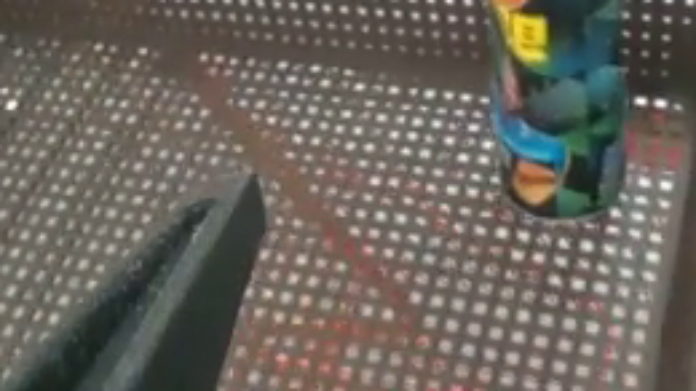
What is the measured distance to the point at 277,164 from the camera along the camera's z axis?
1.664ft

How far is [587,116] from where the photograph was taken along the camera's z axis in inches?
14.41

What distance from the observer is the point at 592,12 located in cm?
31.7

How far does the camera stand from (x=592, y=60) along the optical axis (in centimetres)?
33.9

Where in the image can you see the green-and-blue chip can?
(547, 9)
